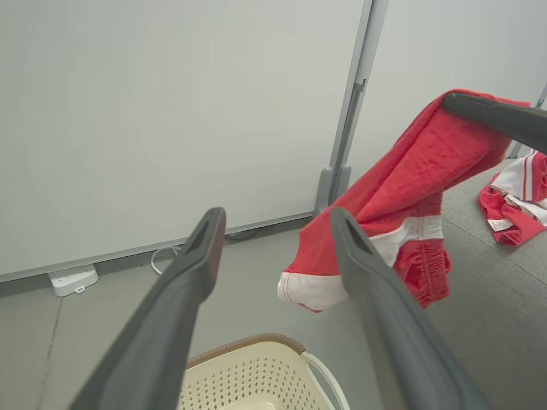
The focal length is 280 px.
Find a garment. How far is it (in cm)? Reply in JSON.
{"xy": [526, 203], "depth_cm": 45.4}
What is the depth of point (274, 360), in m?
0.460
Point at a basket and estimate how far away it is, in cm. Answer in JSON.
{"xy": [252, 374], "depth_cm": 46.7}
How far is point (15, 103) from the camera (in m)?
0.454
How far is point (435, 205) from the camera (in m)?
0.182
